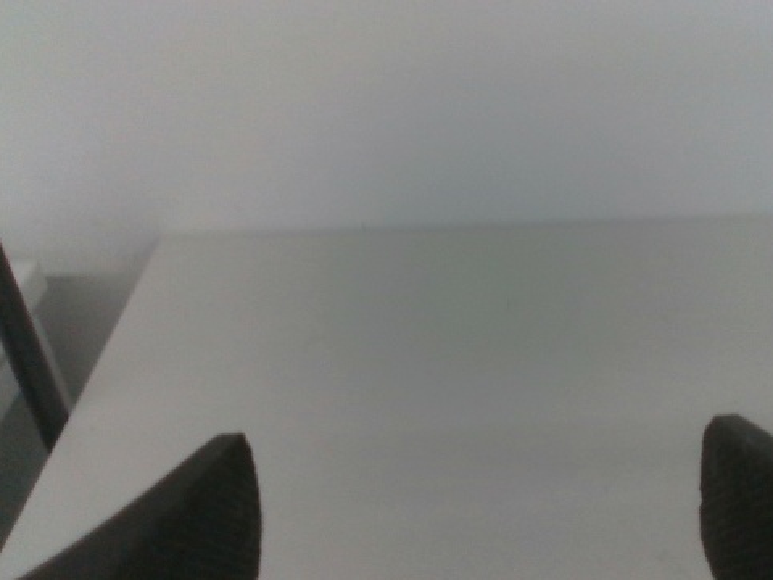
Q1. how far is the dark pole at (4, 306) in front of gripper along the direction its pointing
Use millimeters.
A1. 285

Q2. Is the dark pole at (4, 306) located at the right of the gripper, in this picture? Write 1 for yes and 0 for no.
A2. 0

